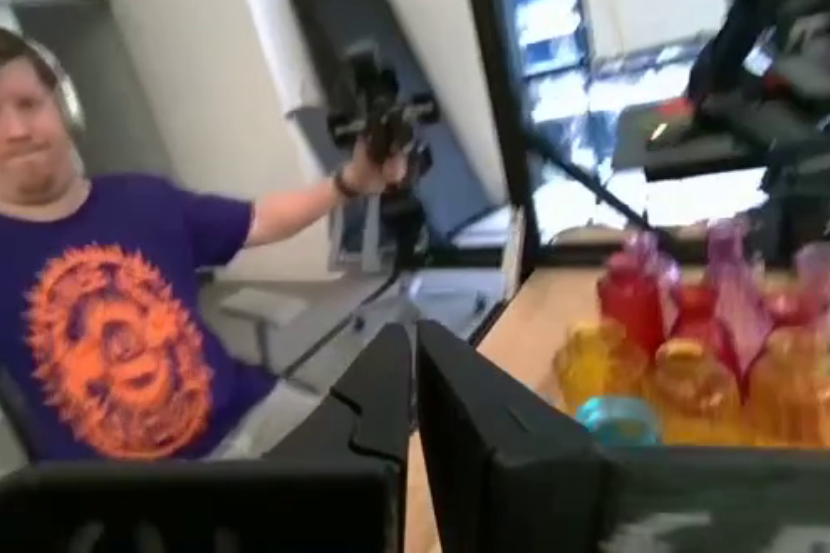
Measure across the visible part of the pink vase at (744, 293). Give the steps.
True span ≈ 3.2 cm
Edges: (719, 300), (759, 289)
Apparent span = √((759 - 719)² + (300 - 289)²) = 41 px
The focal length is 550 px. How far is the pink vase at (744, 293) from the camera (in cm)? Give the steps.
Distance from the camera = focal length · true span / apparent span = 550 · 3.2 / 41 = 42.9 cm
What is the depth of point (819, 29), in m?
0.565
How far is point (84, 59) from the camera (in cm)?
357.1
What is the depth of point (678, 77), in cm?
296.9
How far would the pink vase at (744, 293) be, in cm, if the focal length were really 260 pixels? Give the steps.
Distance from the camera = focal length · true span / apparent span = 260 · 3.2 / 41 = 20.3 cm
